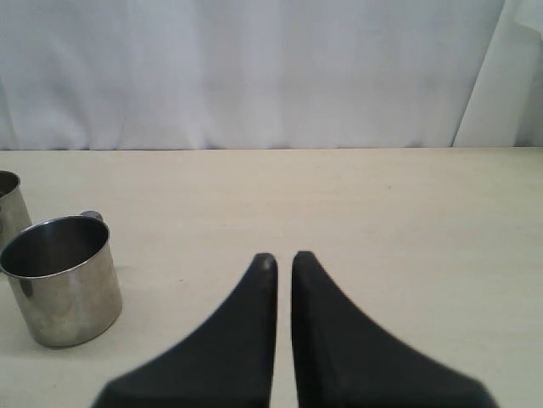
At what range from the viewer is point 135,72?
0.642 meters

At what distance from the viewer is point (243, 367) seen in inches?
2.39

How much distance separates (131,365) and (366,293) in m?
0.218

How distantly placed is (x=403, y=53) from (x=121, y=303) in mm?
522

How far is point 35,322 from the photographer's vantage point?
0.336 metres

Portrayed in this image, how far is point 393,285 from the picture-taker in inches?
16.36

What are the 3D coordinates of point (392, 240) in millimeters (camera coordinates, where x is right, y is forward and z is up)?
(140, 483, -61)

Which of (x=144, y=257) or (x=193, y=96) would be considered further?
(x=193, y=96)

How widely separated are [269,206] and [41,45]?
16.29 inches

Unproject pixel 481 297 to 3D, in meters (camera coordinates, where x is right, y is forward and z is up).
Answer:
(0.201, 0.403, -0.105)

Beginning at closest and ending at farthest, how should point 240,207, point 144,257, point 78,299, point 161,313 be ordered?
1. point 78,299
2. point 161,313
3. point 144,257
4. point 240,207

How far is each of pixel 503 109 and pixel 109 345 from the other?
666mm

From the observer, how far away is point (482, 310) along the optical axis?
1.271 ft

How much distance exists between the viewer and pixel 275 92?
0.665m

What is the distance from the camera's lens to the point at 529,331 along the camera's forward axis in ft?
1.199

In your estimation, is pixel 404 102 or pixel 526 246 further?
pixel 404 102

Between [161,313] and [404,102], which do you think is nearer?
[161,313]

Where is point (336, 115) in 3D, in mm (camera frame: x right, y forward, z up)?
(108, 688, 118)

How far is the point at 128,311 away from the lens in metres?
0.383

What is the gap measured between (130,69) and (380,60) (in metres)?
0.382

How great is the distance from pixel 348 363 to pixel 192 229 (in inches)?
17.71

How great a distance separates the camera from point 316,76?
65.3 centimetres

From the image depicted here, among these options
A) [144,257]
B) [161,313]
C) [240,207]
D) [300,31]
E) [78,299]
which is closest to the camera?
[78,299]
